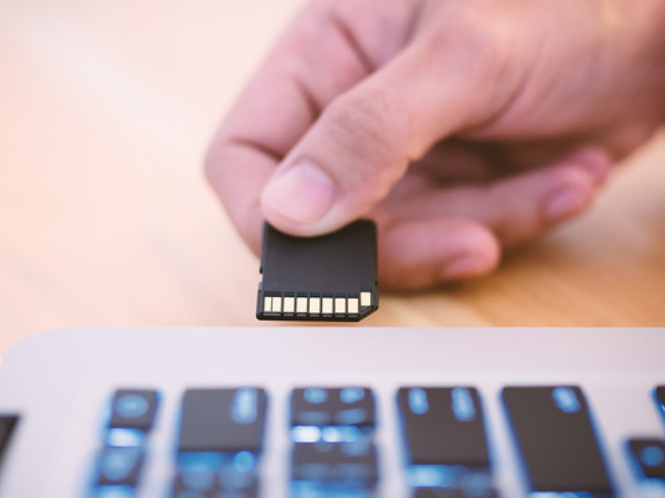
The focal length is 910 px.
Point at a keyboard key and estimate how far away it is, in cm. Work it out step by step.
Location: (556, 440)
Edge pixels: (525, 388), (594, 494)
Span in the image = √((594 - 525)² + (494 - 388)²) = 126 px
Physical span ≈ 2.4 cm
Depth = focal length × physical span / span in the image = 910 × 2.4 / 126 = 17.3 cm
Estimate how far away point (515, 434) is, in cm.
17.4
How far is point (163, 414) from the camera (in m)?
0.18
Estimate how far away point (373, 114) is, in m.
0.25
